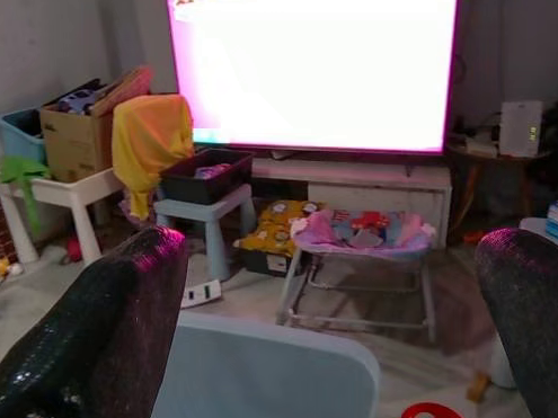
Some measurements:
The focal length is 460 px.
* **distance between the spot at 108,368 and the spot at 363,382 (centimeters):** 39.0
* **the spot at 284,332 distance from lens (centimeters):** 43.3
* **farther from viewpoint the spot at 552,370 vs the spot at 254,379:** spot at 254,379
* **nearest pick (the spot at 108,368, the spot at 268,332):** spot at 108,368
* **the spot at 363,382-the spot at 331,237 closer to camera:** spot at 363,382
